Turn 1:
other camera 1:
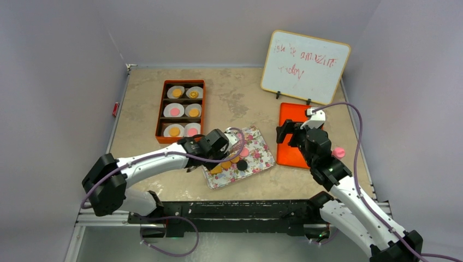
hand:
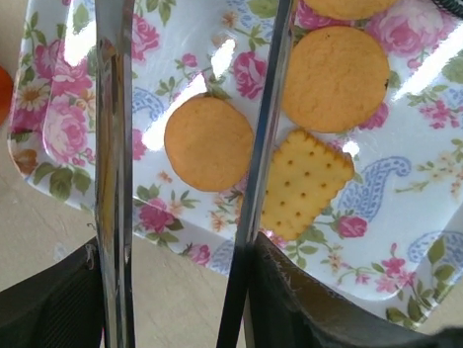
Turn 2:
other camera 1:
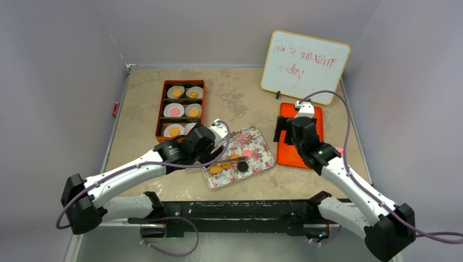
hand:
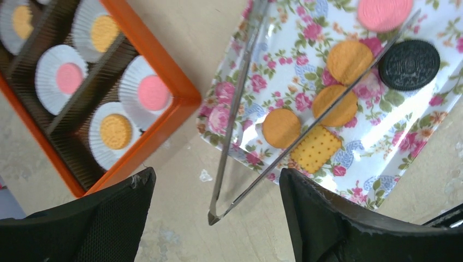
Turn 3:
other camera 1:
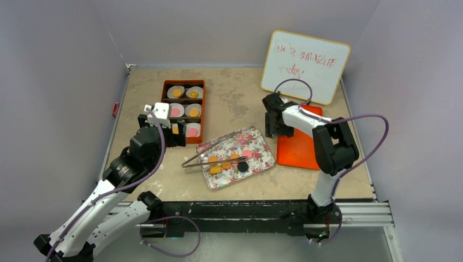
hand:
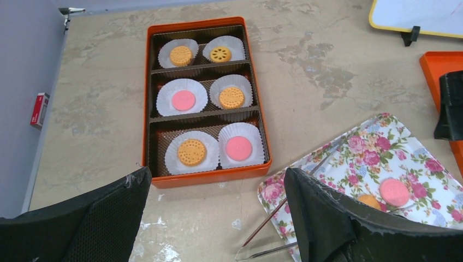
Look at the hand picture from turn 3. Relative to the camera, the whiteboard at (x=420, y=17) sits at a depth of 48.6 cm.
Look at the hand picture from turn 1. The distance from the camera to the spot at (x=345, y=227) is 19.9 cm.
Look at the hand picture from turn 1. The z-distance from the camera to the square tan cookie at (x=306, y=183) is 18.5 cm.
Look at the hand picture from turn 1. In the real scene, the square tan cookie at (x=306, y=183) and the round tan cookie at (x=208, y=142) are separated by 4.6 cm, point to point.
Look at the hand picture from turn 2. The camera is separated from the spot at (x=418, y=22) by 21.2 cm.
